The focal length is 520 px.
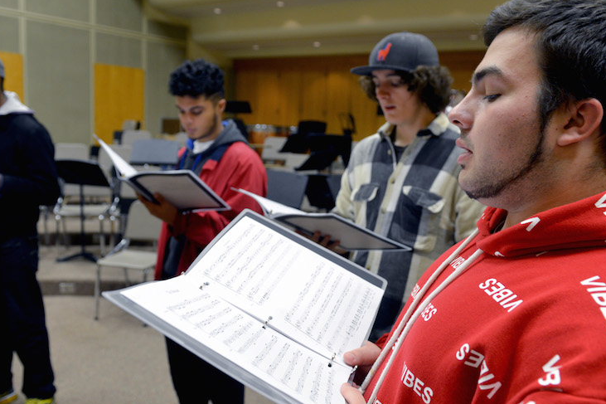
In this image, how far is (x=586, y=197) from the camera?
622 mm

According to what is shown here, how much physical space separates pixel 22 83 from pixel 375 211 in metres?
10.9

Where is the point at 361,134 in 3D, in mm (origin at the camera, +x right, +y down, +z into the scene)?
(1577, -1808, 13920)

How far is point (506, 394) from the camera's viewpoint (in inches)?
21.2

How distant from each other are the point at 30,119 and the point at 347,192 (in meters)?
1.48

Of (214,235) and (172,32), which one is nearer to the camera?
(214,235)

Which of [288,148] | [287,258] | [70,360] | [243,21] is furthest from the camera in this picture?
[243,21]

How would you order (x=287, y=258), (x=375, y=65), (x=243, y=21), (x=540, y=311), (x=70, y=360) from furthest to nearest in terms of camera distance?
(x=243, y=21) > (x=70, y=360) > (x=375, y=65) > (x=287, y=258) > (x=540, y=311)

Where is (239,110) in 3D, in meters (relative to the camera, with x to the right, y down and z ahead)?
(-1.29, -1.85, 10.61)

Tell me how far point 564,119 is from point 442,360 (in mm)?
330

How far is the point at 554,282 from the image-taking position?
551 millimetres

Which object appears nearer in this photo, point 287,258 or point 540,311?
point 540,311

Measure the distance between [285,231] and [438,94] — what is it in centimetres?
89

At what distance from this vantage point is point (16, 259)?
2313 mm

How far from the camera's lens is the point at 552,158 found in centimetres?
62

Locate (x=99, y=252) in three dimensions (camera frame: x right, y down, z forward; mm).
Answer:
(-2101, 526, 5412)

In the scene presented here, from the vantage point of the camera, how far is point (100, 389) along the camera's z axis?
2864 millimetres

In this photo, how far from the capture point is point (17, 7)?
410 inches

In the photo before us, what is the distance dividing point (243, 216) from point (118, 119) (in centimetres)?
1228

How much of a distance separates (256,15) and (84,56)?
12.9ft

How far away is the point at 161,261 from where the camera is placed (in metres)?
2.01

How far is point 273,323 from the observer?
2.60 ft

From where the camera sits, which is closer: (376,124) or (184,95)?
(184,95)
